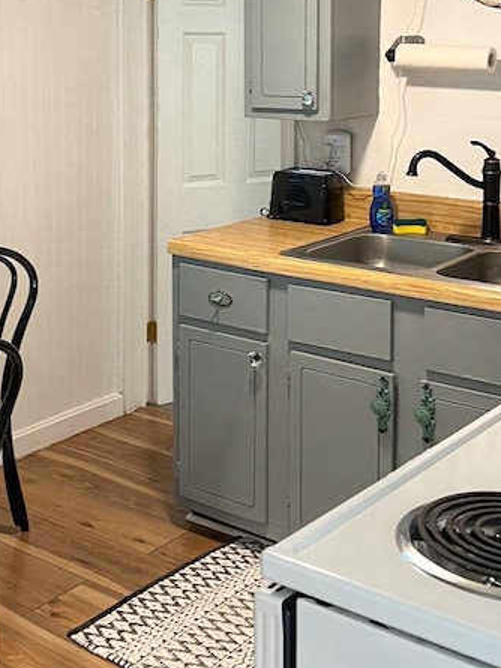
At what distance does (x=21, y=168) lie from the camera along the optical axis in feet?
14.1

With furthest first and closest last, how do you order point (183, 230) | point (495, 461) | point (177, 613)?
point (183, 230) > point (177, 613) > point (495, 461)

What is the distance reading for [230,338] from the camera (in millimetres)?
3652

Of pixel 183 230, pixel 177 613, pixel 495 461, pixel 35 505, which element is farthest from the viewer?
pixel 183 230

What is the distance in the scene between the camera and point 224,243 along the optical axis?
367 cm

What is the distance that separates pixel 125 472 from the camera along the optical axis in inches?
172

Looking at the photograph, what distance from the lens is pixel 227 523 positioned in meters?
3.81

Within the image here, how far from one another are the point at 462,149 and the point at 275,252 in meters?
0.76

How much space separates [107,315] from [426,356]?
74.3 inches

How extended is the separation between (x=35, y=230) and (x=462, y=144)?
5.19 feet

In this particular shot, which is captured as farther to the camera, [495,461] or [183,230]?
[183,230]

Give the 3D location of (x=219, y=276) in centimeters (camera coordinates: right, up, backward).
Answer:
(-9, 17, -363)

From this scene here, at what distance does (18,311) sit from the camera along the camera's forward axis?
14.6ft

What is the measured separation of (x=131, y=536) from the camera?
3822 mm

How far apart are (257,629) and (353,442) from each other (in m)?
2.05

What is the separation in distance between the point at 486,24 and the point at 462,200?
1.81ft

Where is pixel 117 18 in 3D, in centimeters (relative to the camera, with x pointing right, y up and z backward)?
(-51, 121, -459)

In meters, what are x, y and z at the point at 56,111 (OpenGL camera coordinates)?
(-0.72, 0.82, -4.40)

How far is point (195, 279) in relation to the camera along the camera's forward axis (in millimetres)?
3688

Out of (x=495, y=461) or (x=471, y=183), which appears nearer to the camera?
(x=495, y=461)

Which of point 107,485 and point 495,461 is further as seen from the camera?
point 107,485

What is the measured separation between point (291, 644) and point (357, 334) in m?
1.99

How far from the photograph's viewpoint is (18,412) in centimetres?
443
